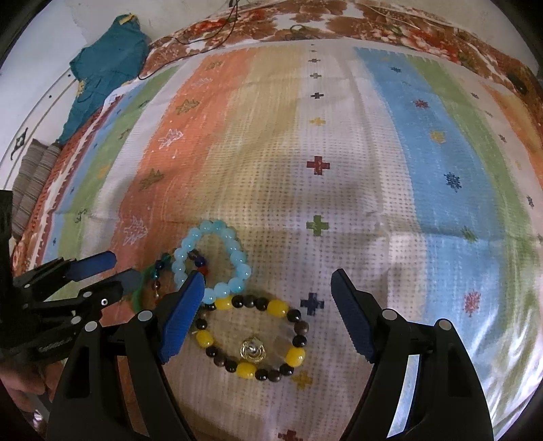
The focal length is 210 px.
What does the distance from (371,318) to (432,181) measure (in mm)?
151

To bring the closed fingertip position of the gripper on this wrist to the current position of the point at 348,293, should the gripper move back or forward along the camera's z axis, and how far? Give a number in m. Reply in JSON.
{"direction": "back", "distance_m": 0.040}

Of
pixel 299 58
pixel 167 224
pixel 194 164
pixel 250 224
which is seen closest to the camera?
pixel 250 224

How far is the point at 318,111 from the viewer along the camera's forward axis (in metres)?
0.20

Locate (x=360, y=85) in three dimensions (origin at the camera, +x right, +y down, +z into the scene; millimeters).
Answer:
(118, -180, 214)

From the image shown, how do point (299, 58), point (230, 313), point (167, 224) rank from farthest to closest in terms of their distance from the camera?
1. point (299, 58)
2. point (167, 224)
3. point (230, 313)

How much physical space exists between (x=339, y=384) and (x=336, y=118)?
0.24m

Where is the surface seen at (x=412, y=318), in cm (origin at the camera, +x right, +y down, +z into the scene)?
(9.9, 6.7, 11.0)

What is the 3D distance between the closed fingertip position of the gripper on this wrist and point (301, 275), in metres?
0.02

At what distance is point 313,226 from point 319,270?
1.28 inches

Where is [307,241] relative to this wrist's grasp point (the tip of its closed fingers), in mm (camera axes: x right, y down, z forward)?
(25, -23, 20)

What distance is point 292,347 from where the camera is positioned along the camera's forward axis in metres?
0.12

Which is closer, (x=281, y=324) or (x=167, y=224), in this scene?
(x=281, y=324)

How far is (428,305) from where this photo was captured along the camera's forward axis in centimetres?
11.0

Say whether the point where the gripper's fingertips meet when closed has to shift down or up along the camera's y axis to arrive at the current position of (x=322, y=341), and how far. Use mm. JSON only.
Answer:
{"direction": "down", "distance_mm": 43}

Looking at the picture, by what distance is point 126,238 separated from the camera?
19.1 cm

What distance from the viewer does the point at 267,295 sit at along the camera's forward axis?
0.14 m

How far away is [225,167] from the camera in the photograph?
0.20 m

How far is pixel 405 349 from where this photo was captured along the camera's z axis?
5.1 centimetres

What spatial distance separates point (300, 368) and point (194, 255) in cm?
12.1

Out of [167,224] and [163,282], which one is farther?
[167,224]

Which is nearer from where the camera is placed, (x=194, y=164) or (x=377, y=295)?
(x=377, y=295)

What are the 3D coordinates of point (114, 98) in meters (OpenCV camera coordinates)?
(-0.486, -0.385, 0.424)

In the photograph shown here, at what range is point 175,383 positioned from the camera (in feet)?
0.41

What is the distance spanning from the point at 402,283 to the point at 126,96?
0.69 metres

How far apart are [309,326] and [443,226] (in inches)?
5.29

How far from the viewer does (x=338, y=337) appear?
11.9 centimetres
